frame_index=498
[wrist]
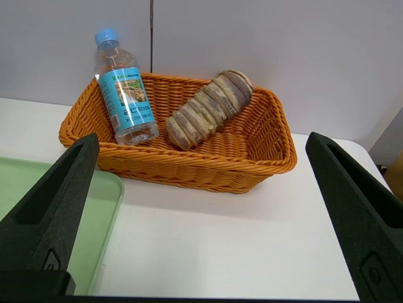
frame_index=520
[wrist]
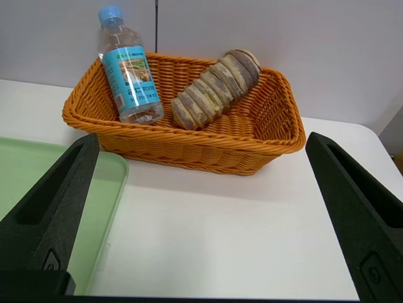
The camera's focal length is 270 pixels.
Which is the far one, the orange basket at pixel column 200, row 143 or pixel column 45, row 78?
pixel column 45, row 78
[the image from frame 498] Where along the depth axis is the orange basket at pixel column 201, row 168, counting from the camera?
33.5 centimetres
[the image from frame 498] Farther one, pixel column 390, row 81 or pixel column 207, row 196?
pixel column 390, row 81
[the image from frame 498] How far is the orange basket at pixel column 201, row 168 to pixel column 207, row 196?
7.3 centimetres
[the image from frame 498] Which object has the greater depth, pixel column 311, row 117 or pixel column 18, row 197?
pixel column 311, row 117
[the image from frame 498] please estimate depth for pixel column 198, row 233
34.4 centimetres
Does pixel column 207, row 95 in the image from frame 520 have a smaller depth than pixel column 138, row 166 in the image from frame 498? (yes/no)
no
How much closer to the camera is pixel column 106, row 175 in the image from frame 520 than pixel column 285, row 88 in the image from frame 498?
11.3 centimetres
